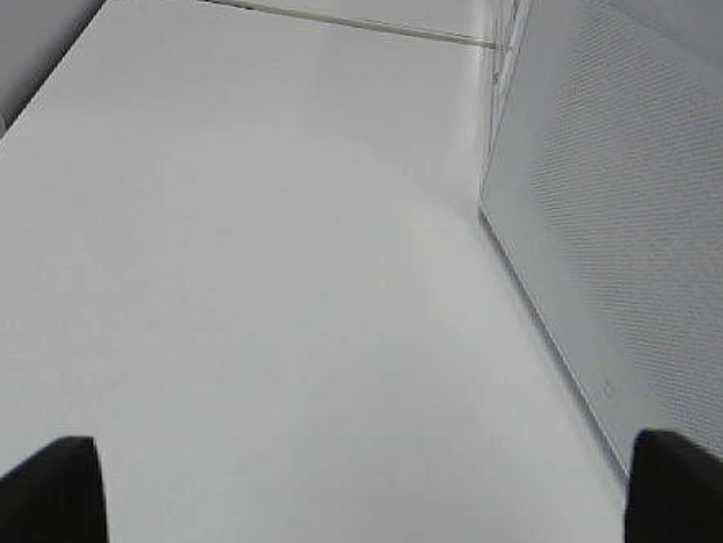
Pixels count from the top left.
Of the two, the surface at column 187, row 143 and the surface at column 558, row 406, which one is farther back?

The surface at column 187, row 143

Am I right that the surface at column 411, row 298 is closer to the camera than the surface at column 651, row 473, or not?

No

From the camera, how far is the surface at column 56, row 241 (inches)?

19.9 inches

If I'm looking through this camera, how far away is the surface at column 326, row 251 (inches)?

20.3 inches

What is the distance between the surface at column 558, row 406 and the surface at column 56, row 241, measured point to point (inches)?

12.5 inches

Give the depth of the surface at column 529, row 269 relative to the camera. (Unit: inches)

19.6 inches

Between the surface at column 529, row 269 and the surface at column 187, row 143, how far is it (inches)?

10.2 inches

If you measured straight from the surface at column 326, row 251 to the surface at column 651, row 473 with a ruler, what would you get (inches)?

16.2 inches

